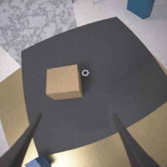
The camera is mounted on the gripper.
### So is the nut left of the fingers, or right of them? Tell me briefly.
With respect to the fingers, the nut is located on the right.

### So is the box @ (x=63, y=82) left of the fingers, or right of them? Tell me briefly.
With respect to the fingers, the box @ (x=63, y=82) is located on the left.

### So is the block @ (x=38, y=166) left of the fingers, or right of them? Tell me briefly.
With respect to the fingers, the block @ (x=38, y=166) is located on the left.

